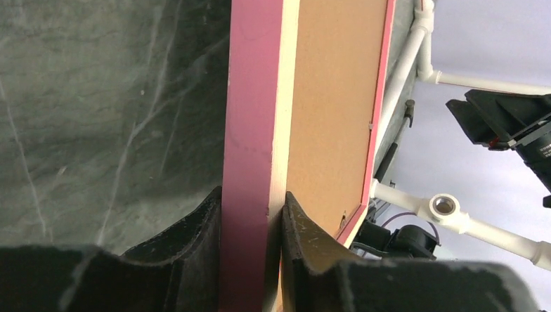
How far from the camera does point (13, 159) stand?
0.453 ft

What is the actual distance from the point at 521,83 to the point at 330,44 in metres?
0.709

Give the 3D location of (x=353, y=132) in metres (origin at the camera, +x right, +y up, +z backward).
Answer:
(0.074, 0.022, -0.292)

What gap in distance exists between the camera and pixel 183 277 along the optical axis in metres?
0.061

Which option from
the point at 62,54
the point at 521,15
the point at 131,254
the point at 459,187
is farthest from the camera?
the point at 459,187

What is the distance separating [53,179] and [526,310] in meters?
0.188

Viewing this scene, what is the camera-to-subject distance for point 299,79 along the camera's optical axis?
158mm

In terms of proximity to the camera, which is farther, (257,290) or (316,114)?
(316,114)

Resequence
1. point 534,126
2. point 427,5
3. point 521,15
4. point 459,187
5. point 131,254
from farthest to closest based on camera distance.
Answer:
1. point 459,187
2. point 521,15
3. point 427,5
4. point 534,126
5. point 131,254

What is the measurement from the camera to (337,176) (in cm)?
25.9

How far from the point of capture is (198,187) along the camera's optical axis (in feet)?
0.799

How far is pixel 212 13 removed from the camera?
21.0 centimetres

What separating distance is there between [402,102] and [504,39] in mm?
263

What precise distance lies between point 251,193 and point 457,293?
8.1 cm

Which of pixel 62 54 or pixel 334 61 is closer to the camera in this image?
pixel 62 54

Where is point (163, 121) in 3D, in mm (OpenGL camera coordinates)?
(-75, 23, -201)

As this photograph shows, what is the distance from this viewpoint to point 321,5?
17.8 centimetres

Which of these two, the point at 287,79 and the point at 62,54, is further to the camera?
the point at 62,54

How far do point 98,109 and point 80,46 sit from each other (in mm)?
33

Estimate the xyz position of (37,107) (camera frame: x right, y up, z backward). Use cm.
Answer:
(-11.4, 2.3, -14.1)

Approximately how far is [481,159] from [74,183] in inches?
33.80

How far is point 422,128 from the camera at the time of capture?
82.6 cm

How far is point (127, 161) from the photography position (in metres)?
0.187
